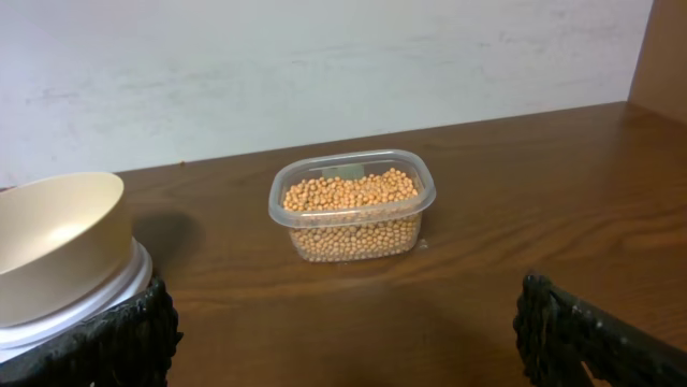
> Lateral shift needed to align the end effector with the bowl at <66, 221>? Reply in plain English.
Laterally, the bowl at <66, 221> lies away from the gripper tips by 30 cm to the left.
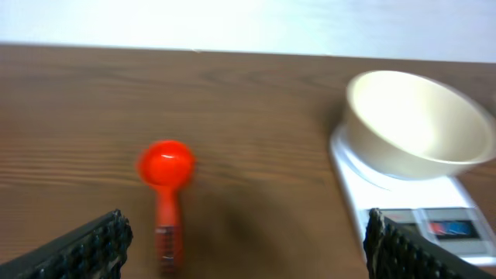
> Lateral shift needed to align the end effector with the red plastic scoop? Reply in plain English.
Laterally, the red plastic scoop lies away from the gripper tips by 11 cm to the left.
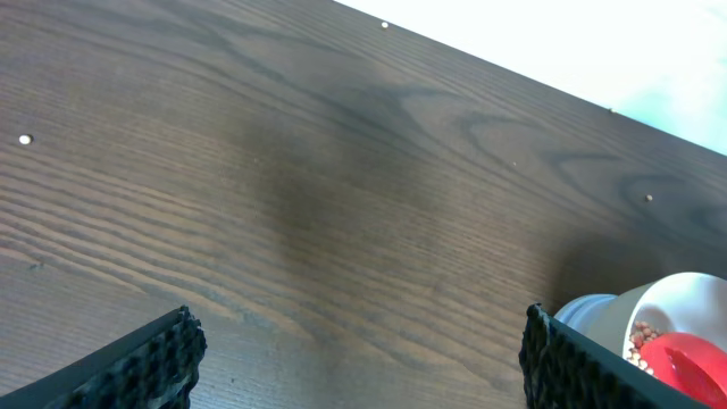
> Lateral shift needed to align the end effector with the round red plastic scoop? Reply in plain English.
Laterally, the round red plastic scoop lies away from the gripper tips by 24 cm to the right.
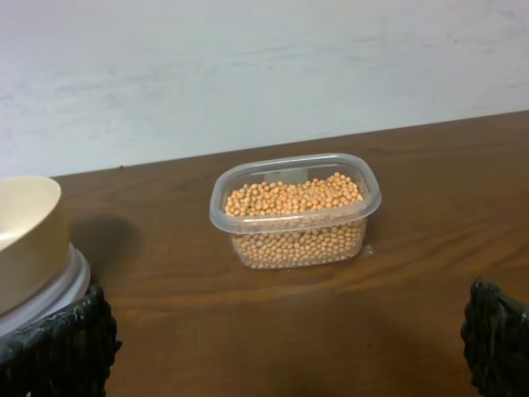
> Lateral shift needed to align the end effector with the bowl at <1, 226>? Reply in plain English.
Laterally, the bowl at <1, 226> lies away from the gripper tips by 30 cm to the left.
